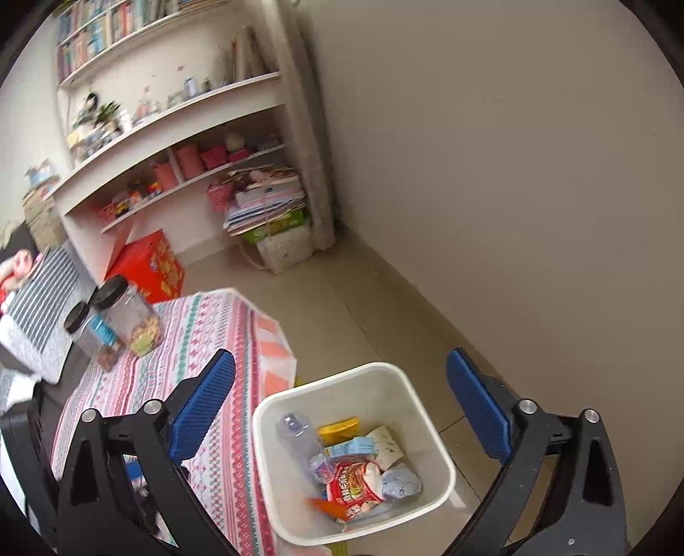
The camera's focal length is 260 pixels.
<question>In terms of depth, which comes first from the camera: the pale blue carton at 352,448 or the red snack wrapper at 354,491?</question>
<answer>The red snack wrapper, it seems.</answer>
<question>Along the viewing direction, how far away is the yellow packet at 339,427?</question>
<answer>The yellow packet at 339,427 sits about 407 mm away.</answer>
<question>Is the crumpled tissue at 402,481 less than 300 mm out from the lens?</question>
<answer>no</answer>
